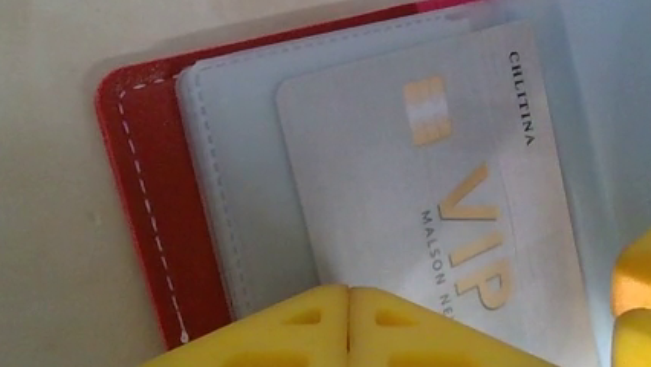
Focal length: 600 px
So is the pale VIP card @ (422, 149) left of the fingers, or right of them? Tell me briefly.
Right, judging by the image.
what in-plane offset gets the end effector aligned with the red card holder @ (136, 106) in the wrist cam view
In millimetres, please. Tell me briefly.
31 millimeters left and 33 millimeters up to line up with the red card holder @ (136, 106).
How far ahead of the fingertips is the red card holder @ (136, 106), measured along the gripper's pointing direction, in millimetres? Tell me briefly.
Still 8 millimeters.
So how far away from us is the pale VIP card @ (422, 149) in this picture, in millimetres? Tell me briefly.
About 103 millimeters.
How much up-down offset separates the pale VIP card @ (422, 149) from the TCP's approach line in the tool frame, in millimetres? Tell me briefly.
19 millimeters up.
